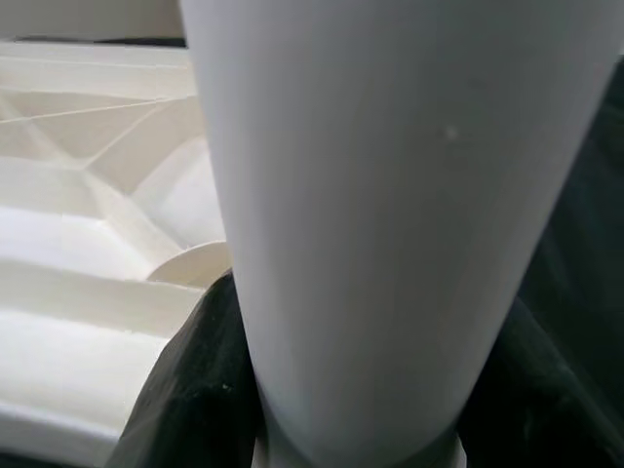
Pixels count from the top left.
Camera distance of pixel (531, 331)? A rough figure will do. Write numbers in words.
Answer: six centimetres
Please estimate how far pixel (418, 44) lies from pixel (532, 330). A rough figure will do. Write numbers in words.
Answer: five centimetres
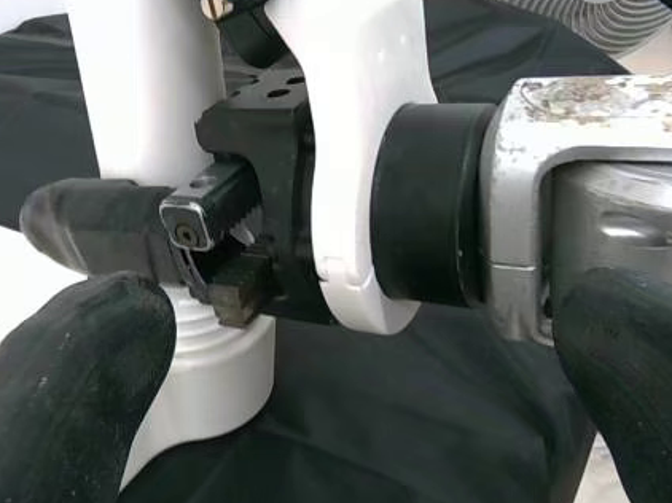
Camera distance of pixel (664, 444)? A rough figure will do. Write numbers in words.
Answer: eight centimetres
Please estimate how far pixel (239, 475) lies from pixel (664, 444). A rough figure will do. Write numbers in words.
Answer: fifteen centimetres
